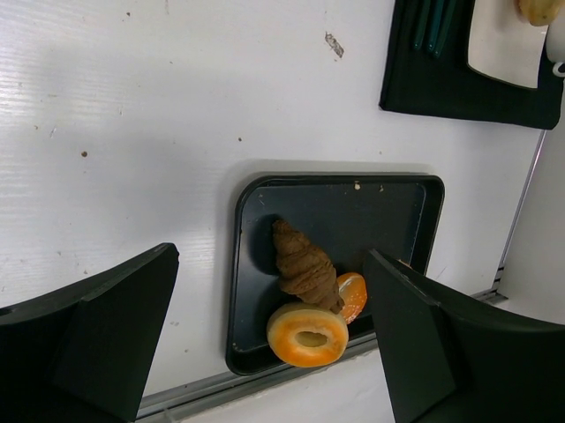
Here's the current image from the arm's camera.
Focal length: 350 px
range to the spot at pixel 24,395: 6 centimeters.
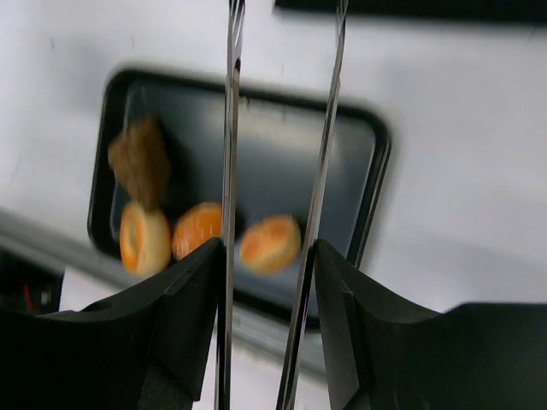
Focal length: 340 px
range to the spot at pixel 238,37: 36 centimeters.
